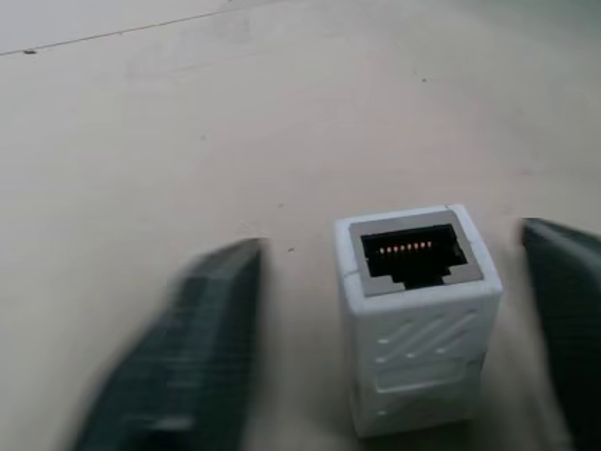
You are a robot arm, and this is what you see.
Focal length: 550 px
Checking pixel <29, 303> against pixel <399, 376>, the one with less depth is pixel <399, 376>.
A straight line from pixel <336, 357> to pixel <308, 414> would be 1cm long.
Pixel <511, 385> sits 9cm from the camera.
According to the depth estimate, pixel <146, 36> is 20cm from the camera.
